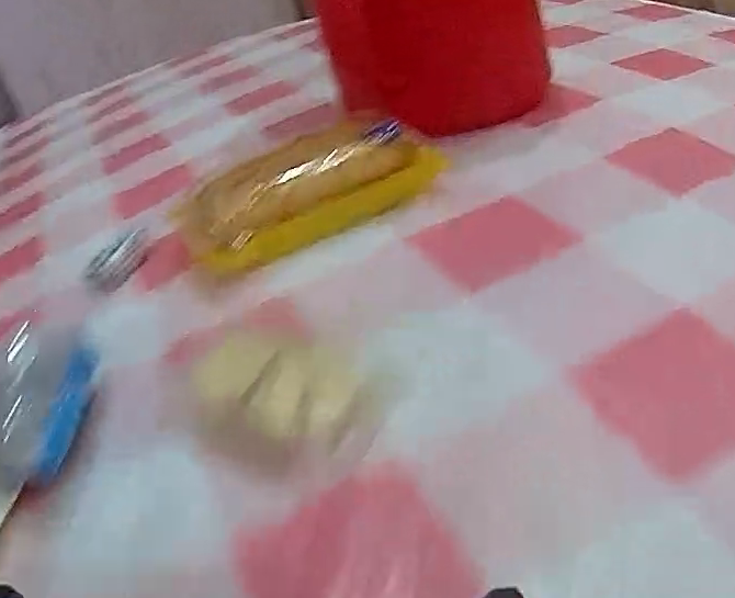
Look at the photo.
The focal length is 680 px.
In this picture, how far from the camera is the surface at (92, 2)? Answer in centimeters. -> 121 cm
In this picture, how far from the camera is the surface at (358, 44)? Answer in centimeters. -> 35 cm
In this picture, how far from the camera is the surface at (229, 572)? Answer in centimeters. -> 17 cm
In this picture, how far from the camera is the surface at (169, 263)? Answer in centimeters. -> 33 cm
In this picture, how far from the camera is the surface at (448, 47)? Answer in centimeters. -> 34 cm
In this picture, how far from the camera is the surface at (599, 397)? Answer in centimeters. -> 19 cm
